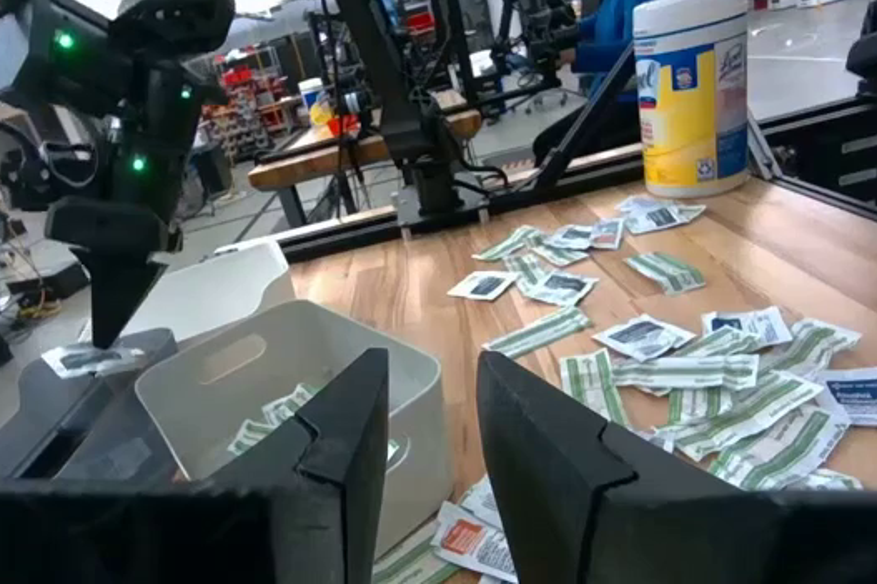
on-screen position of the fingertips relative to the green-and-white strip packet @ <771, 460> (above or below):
Above
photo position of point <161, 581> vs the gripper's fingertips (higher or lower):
Lower
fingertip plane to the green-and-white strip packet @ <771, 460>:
5.4 inches
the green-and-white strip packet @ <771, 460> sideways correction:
Right: 7.4 inches
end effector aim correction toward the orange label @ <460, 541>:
Right: 1.0 inches, down: 6.6 inches
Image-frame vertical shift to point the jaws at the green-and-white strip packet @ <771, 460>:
Down
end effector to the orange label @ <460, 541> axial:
5.0 inches
